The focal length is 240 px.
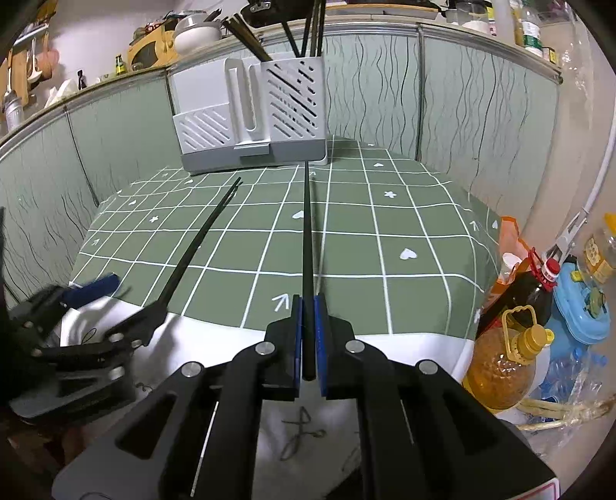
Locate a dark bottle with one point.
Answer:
(535, 285)

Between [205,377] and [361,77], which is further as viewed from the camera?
[361,77]

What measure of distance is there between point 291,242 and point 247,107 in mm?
224

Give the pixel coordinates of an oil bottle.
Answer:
(504, 369)

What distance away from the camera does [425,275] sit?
0.536 ft

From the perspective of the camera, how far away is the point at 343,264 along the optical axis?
18.1 centimetres

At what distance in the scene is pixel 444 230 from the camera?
0.659 ft

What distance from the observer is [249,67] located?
0.25 m

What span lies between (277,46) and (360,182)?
55.3 cm

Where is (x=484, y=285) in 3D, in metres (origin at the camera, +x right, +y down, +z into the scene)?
(0.181, 0.040, 0.186)

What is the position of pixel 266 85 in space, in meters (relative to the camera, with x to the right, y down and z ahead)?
(-0.053, -0.215, 0.261)

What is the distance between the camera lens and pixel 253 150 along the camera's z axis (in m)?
0.32

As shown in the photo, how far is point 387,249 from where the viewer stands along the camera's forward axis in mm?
190

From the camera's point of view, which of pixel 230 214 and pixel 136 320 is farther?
pixel 230 214

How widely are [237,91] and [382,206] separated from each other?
0.830 feet

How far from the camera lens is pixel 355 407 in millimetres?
101

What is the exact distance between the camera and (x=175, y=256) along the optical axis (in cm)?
20.2

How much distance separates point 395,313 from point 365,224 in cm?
9.8

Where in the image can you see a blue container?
(581, 308)

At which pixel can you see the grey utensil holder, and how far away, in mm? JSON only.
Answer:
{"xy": [250, 127], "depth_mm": 310}

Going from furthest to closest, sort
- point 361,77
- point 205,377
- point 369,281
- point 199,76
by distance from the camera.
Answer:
point 361,77, point 199,76, point 369,281, point 205,377
